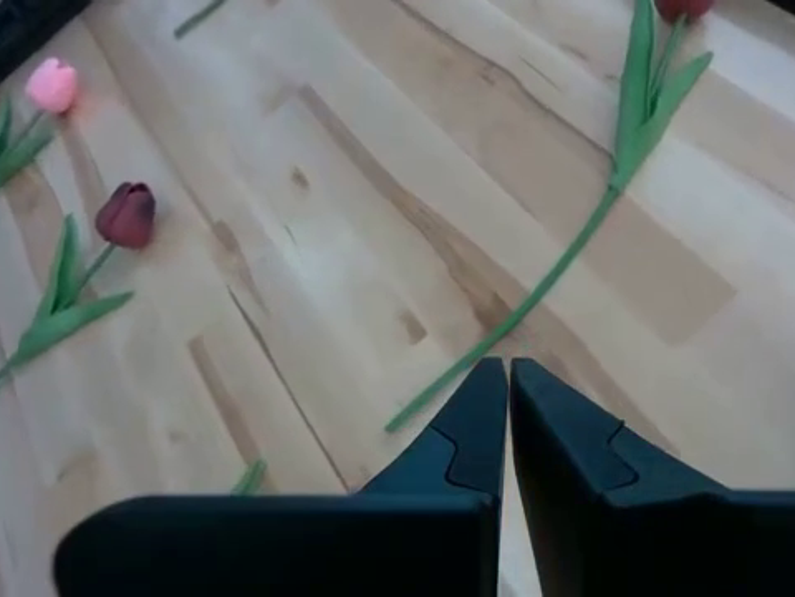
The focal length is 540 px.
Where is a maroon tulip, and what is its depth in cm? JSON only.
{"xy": [128, 213], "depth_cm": 37.6}
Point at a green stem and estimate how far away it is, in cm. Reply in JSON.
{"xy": [595, 221], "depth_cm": 29.4}
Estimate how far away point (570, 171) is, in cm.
30.9
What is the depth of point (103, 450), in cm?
34.6
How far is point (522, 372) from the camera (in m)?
0.098
